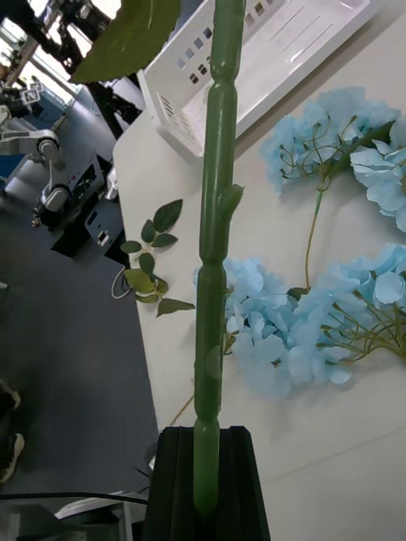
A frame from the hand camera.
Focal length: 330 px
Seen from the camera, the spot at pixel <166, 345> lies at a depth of 0.51 m.
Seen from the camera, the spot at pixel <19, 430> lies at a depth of 2.16 m.
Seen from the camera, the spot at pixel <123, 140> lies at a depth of 0.91 m.
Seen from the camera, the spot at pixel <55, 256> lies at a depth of 2.82 m.
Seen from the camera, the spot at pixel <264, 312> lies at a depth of 0.36 m.
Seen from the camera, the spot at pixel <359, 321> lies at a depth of 0.31 m.
